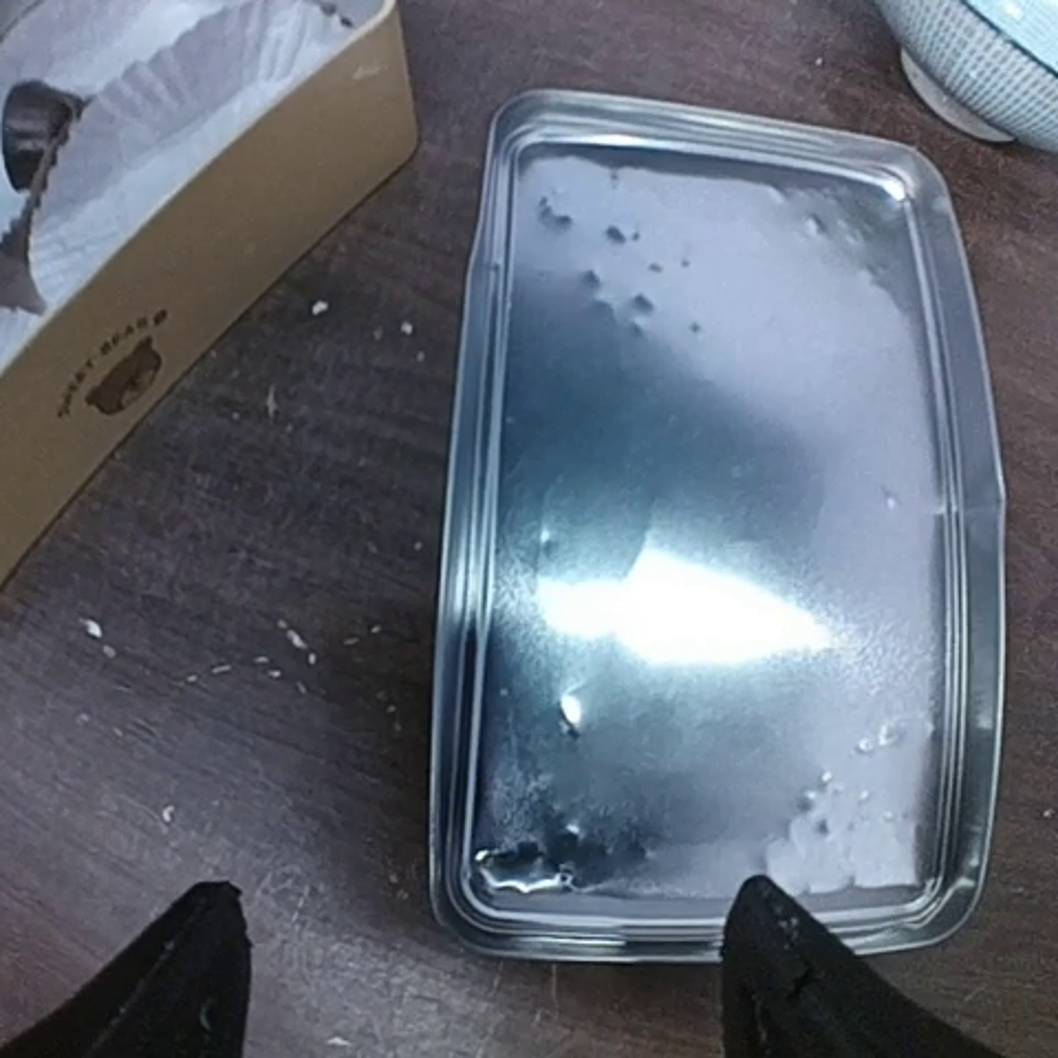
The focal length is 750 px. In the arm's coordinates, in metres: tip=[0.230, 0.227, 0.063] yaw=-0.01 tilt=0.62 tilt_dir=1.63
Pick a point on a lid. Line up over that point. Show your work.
Lid: at (719, 660)
Going straight down, the gripper lands at: (493, 844)
Error right in the image ≈ 0.048 m
Error up in the image ≈ 0.036 m
Image right, in the arm's axes = (cos(yaw), sin(yaw)) = (cos(-0.01), sin(-0.01)) = (1.000, -0.010)
Image up, in the arm's axes = (-sin(yaw), cos(yaw)) = (0.010, 1.000)
Move = error right × image right + error up × image up = 0.048 × (1.000, -0.010) + 0.036 × (0.010, 1.000) = (0.048, 0.036) m
New position = tip + move = (0.230, 0.227) + (0.048, 0.036) = (0.278, 0.263) m
Length of the move = √(0.048² + 0.036²) = 0.060 m
Already lined up (within 0.02 m)? 0.060 ≥ 0.02, so no
